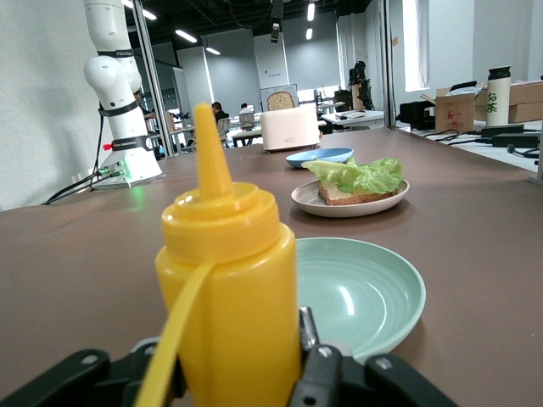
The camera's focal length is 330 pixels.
* **farther object (point (125, 78) | point (92, 126)):** point (92, 126)
* **point (379, 283) or point (187, 220) in front:** point (187, 220)
* **depth separation point (461, 147) to point (507, 110) (inches):** 8.5
* **measured depth of point (155, 80) (inches):** 63.2
